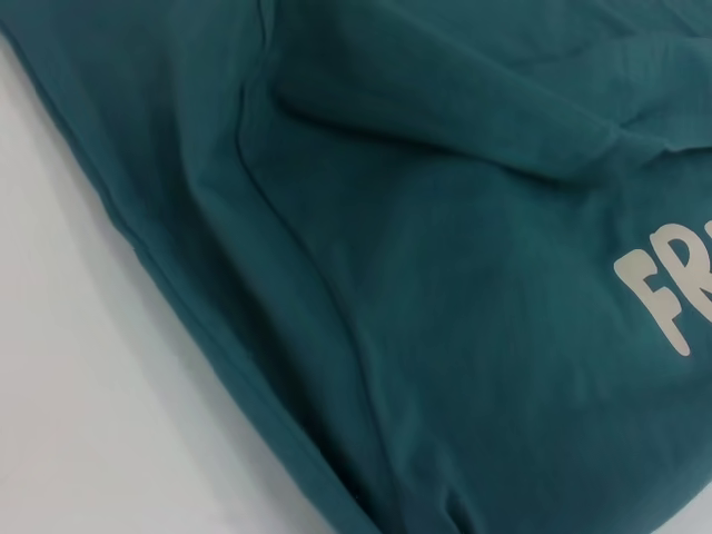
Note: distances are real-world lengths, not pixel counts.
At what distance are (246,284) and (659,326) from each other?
0.173m

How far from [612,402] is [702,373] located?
0.172 ft

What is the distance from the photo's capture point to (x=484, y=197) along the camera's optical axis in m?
0.288

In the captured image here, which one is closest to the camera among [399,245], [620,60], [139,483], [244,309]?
[139,483]

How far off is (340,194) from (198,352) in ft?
0.284

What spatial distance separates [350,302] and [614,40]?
264 millimetres

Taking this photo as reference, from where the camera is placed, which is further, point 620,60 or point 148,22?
point 620,60

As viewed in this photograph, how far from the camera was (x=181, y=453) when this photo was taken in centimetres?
19.2

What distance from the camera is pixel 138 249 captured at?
0.214 metres

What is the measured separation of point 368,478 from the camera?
206 millimetres

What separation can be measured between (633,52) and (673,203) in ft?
0.375

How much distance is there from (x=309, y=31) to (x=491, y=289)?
0.118 metres

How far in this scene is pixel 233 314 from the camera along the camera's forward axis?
0.713 ft

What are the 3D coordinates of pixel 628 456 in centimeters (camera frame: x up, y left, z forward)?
(-6.6, -9.9, 24.2)

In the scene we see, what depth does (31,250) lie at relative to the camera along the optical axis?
208 mm

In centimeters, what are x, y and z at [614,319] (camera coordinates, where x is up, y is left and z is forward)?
(-2.0, -10.7, 27.6)

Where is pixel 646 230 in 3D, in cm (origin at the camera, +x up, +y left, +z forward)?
(1.8, -13.6, 31.3)

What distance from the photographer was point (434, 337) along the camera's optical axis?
0.240m

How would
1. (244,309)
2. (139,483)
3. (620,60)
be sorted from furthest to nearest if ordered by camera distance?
(620,60), (244,309), (139,483)

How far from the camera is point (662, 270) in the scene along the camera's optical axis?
30.2 cm

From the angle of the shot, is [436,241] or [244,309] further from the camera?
[436,241]

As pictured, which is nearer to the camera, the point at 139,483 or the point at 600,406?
the point at 139,483

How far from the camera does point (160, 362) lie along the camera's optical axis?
0.668ft
